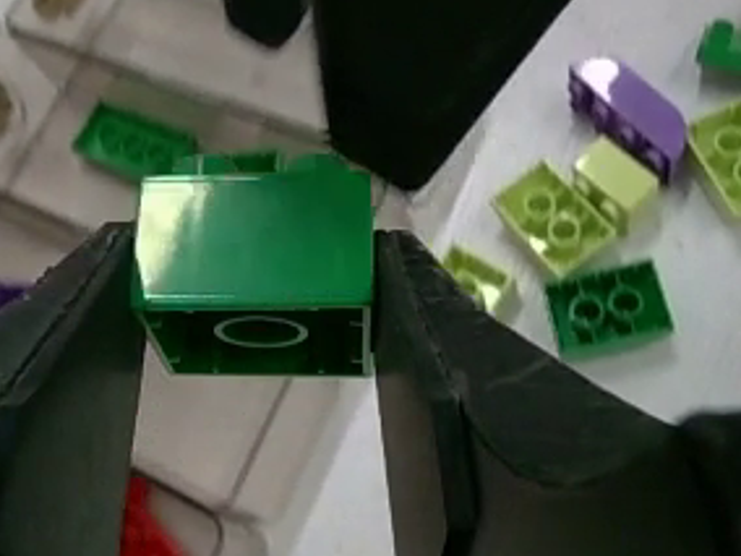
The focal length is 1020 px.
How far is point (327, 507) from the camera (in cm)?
43.7
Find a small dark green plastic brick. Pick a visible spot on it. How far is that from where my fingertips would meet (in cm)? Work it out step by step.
Where the fingertips would meet: pixel (254, 248), depth ~ 14.9 cm
Small dark green plastic brick: pixel (604, 311), depth ~ 42.5 cm
Forward = object depth - fingertip depth = 42.5 - 14.9 = 27.6 cm
Right of the fingertips ~ 13.5 cm
Down from the fingertips ~ 5.6 cm
Straight-line distance = sqrt(forward**2 + right**2 + down**2) = sqrt(27.6**2 + 13.5**2 + 5.6**2) = 31.2 cm
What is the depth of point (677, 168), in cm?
45.7
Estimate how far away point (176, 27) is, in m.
0.572
